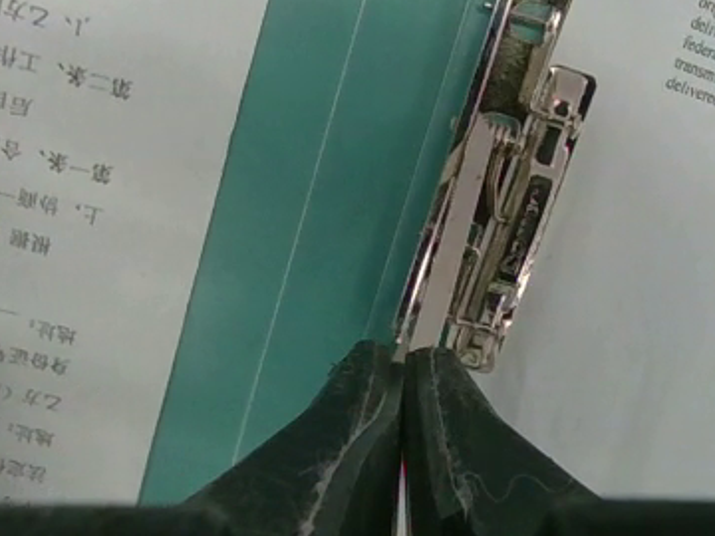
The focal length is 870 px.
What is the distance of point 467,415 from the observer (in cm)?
10.4

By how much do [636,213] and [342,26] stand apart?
0.251ft

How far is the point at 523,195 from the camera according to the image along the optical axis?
17.6cm

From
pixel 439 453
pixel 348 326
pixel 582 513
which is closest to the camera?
pixel 582 513

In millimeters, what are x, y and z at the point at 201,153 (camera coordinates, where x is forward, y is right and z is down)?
(178, -31, -23)

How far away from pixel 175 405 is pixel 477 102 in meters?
0.09

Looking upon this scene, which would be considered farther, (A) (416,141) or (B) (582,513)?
(A) (416,141)

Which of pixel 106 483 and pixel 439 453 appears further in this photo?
pixel 106 483

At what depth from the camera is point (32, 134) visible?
6.86 inches

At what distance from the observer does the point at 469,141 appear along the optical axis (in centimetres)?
17.3

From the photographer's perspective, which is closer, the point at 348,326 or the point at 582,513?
the point at 582,513

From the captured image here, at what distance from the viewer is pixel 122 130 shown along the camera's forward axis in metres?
0.17

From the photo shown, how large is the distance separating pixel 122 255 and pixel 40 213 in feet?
0.06

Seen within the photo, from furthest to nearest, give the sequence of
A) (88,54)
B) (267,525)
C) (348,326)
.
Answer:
1. (348,326)
2. (88,54)
3. (267,525)

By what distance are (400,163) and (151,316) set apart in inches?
2.44

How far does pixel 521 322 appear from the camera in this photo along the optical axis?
19.5 centimetres

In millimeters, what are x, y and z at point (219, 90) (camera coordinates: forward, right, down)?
(174, -27, -36)

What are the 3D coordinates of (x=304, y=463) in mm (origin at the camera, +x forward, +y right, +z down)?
(91, -5, 20)

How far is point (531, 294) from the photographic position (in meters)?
0.19

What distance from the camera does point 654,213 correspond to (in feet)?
0.62

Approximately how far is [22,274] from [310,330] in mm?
61

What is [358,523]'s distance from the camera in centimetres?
8.7
